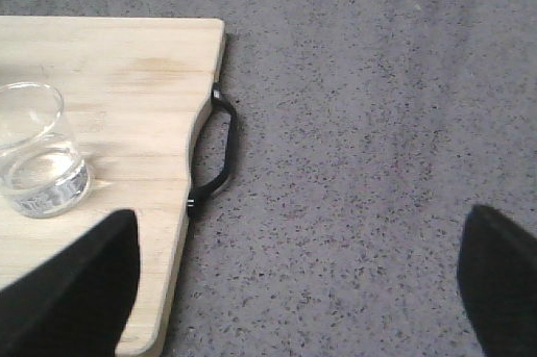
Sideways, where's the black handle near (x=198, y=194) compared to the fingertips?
left 63 mm

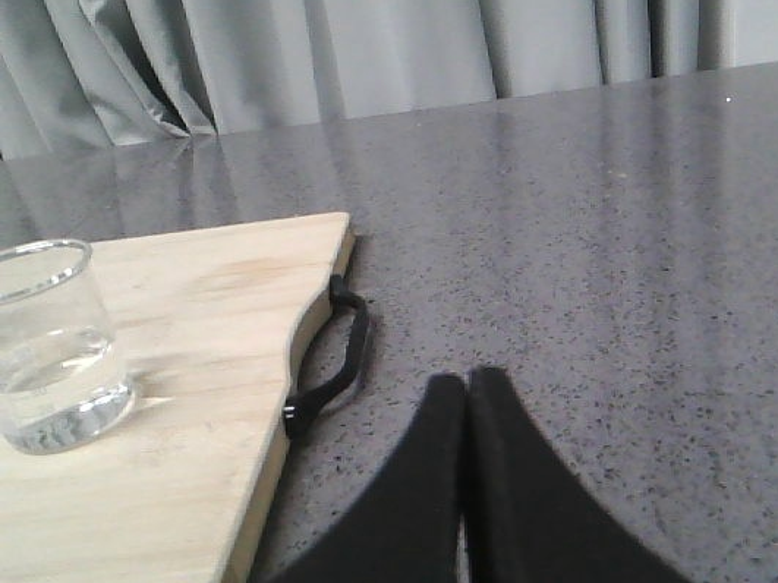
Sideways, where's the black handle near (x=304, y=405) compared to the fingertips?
left 62 mm

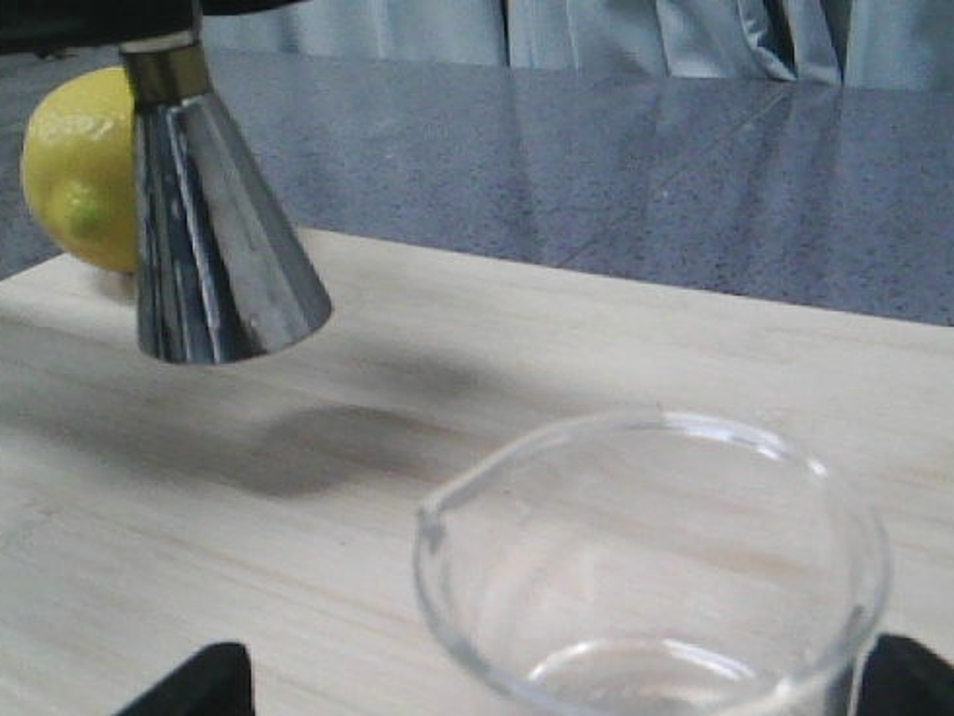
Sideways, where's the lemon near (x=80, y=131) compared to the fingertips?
left 141 mm

